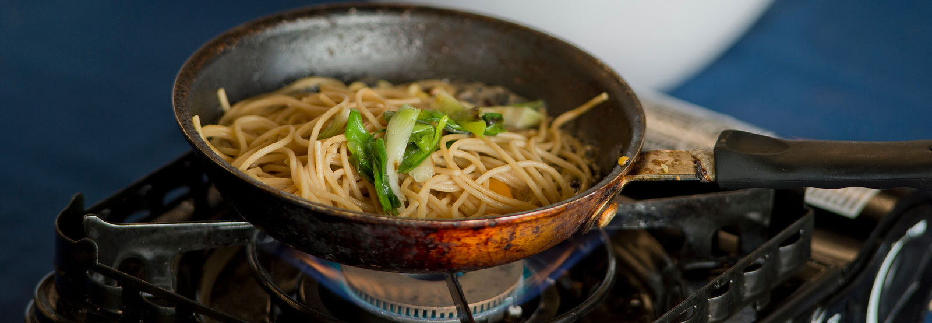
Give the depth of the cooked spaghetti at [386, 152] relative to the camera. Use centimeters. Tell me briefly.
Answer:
Looks like 46.7 cm.
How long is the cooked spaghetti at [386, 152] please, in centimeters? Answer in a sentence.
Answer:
I'd guess 20.0 cm.
